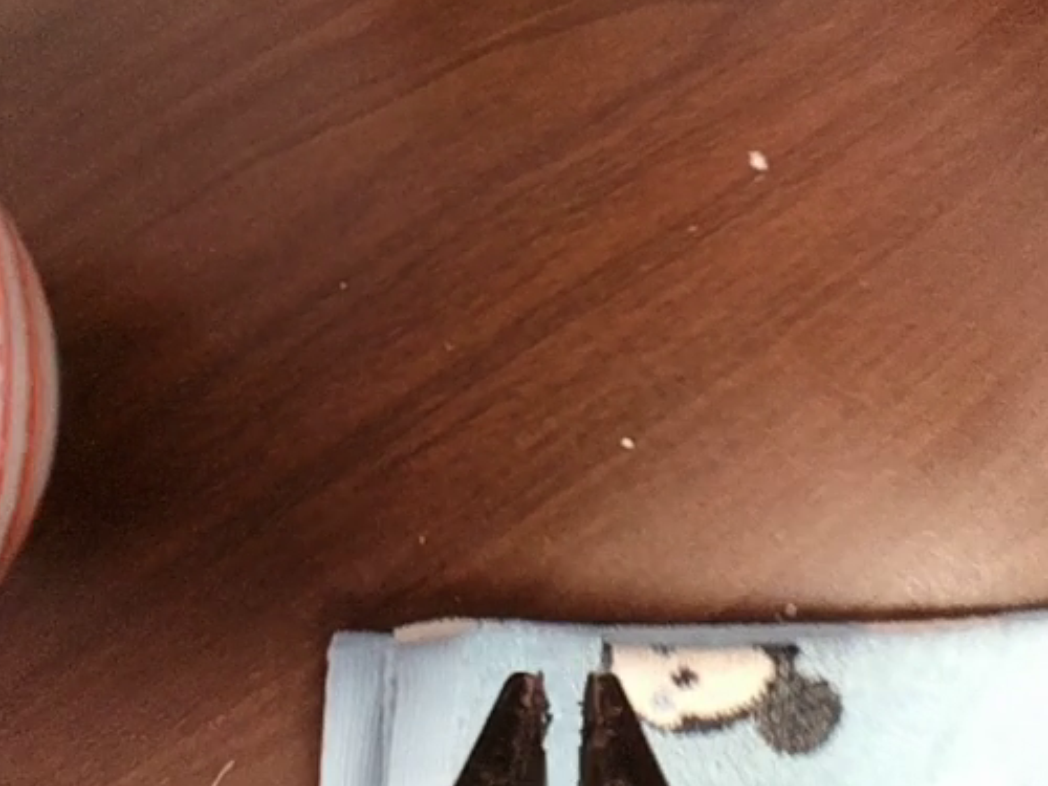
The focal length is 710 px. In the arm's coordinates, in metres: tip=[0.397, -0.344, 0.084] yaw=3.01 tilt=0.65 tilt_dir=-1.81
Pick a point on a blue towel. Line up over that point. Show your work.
Blue towel: pixel (1028, 715)
Spot straight below the gripper: (543, 643)
Error right in the picture: about 0.135 m
Error up in the picture: about -0.038 m
Picture right, in the arm's axes = (cos(yaw), sin(yaw)) = (cos(3.01), sin(3.01)) = (-0.991, 0.131)
Picture up, in the arm's axes = (-sin(yaw), cos(yaw)) = (-0.131, -0.991)
Move = error right * picture right + error up * picture up = 0.135 * (-0.991, 0.131) + (-0.038) * (-0.131, -0.991) = (-0.129, 0.055) m
New position = tip + move = (0.397, -0.344) + (-0.129, 0.055) = (0.268, -0.289) m
Distance to move = sqrt((-0.129)^2 + 0.055^2) = 0.140 m
Lined up before moving (within 0.02 m)? 0.140 >= 0.02, so no
